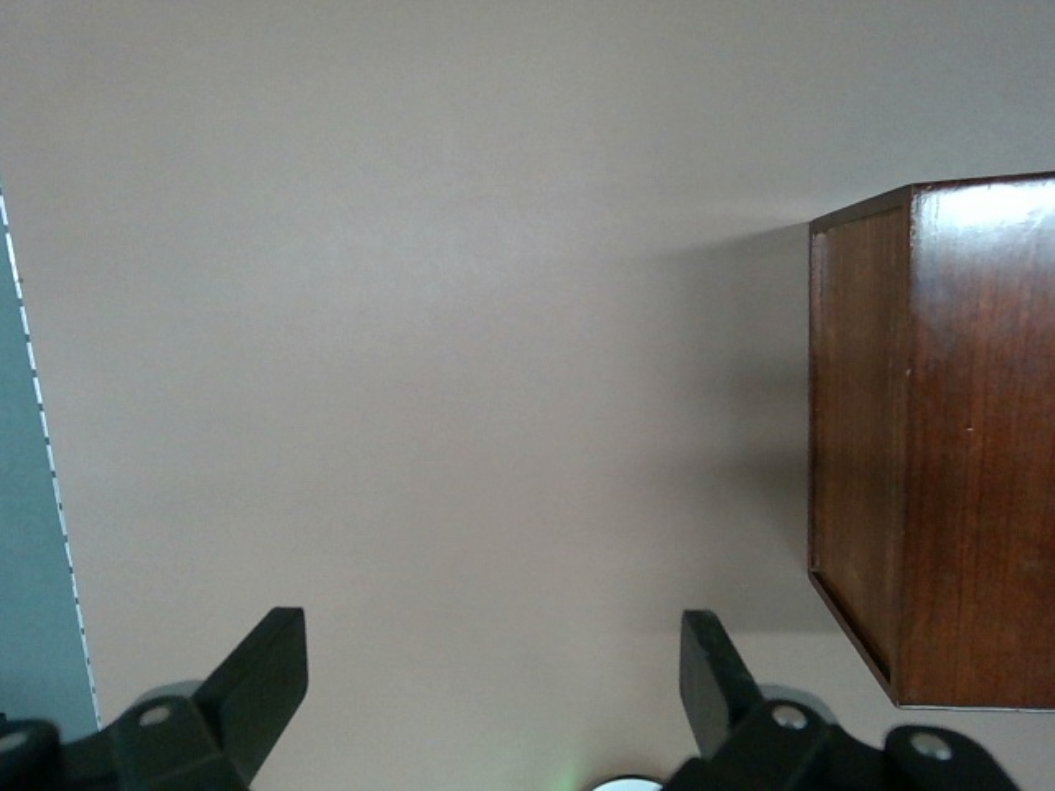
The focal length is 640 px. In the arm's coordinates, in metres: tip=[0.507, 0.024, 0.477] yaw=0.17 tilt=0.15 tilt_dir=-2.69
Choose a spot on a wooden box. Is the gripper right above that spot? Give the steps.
Wooden box: at (932, 276)
Going straight down, the gripper lands at: (590, 403)
Offset right in the picture ≈ 0.219 m
Offset up in the picture ≈ 0.104 m
Picture right, in the arm's axes = (cos(yaw), sin(yaw)) = (cos(0.17), sin(0.17)) = (0.986, 0.169)
Picture up, in the arm's axes = (-sin(yaw), cos(yaw)) = (-0.169, 0.986)
Move = offset right × picture right + offset up × picture up = 0.219 × (0.986, 0.169) + 0.104 × (-0.169, 0.986) = (0.198, 0.140) m
Goal = tip + move = (0.507, 0.024) + (0.198, 0.140) = (0.705, 0.164) m
Length of the move = √(0.198² + 0.140²) = 0.242 m
Lined up (within 0.02 m)? 0.242 ≥ 0.02, so no
